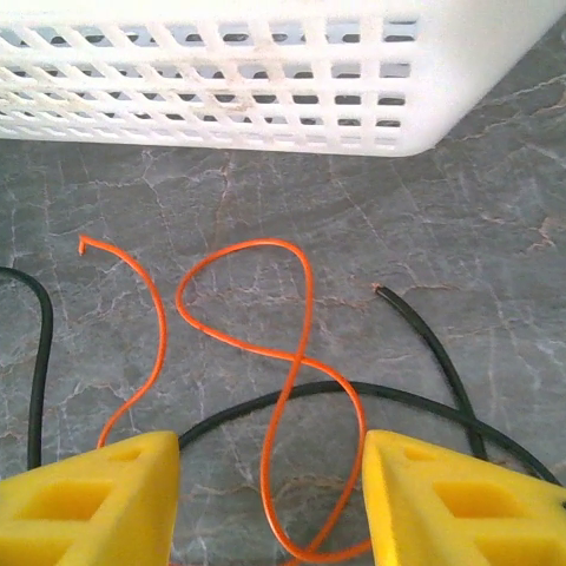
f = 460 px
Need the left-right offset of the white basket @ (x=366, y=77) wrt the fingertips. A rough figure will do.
21 millimetres right, roughly.

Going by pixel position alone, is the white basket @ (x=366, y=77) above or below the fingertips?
In the photo, the white basket @ (x=366, y=77) is above the fingertips.

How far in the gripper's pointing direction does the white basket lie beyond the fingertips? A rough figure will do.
41 millimetres ahead.

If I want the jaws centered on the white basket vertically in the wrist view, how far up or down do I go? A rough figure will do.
I'd say 68 millimetres up.

